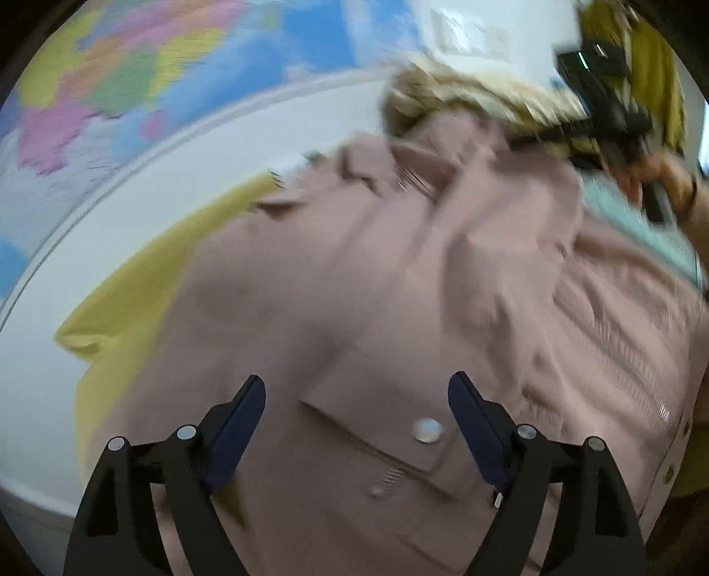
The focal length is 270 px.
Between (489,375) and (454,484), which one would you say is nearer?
(454,484)

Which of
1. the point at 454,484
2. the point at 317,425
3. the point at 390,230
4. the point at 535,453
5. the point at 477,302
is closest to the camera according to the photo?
the point at 535,453

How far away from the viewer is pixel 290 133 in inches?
11.17

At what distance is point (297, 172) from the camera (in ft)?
1.031

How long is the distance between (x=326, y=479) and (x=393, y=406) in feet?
0.184

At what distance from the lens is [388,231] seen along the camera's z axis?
0.233 m

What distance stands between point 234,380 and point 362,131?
1.167ft

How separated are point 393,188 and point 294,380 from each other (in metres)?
0.230

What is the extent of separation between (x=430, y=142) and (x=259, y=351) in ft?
0.933

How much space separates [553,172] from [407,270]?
222mm

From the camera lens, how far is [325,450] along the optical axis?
13.5 cm

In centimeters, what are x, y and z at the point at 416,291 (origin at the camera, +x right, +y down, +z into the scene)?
(4.2, -0.9, 19.0)

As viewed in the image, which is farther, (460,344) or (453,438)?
(460,344)

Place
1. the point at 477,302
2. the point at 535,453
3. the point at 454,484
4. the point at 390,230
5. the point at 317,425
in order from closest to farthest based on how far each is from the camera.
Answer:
the point at 535,453 < the point at 454,484 < the point at 317,425 < the point at 477,302 < the point at 390,230

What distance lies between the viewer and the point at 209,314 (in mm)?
180

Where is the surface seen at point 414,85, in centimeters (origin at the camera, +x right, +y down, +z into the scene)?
(7.9, -30.0, 28.1)

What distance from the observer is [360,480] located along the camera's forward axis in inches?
4.82

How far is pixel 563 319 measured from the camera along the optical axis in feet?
0.526

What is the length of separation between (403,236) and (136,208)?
0.960ft

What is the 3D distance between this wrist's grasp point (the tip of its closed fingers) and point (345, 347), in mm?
38

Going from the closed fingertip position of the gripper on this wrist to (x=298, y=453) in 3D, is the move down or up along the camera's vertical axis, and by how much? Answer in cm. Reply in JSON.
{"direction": "down", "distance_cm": 5.0}

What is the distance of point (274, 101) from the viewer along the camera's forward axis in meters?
0.243

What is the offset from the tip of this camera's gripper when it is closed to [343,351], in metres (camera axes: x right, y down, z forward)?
(-0.008, -0.006, 0.035)

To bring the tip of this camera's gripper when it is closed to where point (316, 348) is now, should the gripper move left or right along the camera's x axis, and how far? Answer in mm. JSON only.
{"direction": "left", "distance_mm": 25}

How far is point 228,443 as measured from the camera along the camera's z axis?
73mm

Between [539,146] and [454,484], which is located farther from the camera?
[539,146]

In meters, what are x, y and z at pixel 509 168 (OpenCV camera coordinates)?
(0.170, -0.152, 0.244)
